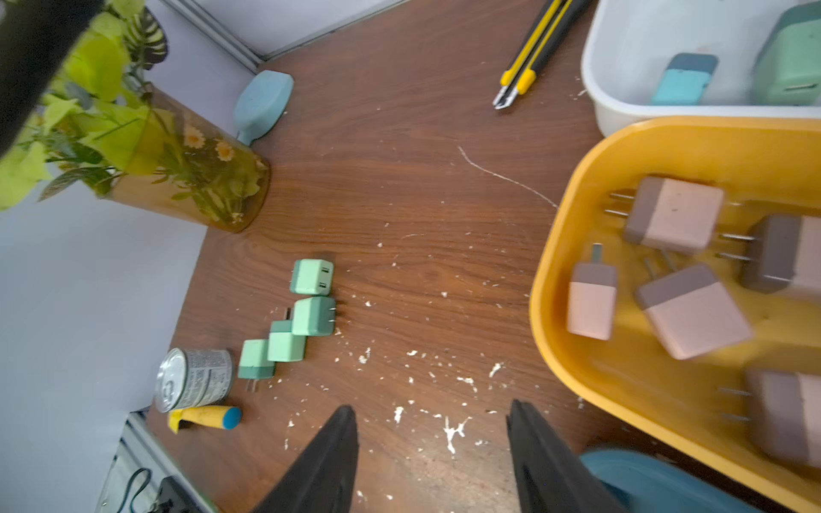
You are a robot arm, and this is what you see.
Which object has the smaller distance to the gripper's fingertips, the yellow bin at column 754, row 157 or the teal plug at column 312, row 276? yellow bin
Answer left or right: which side of the hand is the mint green plug at column 286, row 344 on in the photo? left
What depth direction, closer to the camera or farther from it, takes the yellow bin at column 754, row 157 to the mint green plug at column 286, row 344? farther
The yellow bin at column 754, row 157 remains still. In the picture, must the mint green plug at column 286, row 344 travel down or up to get to it? up
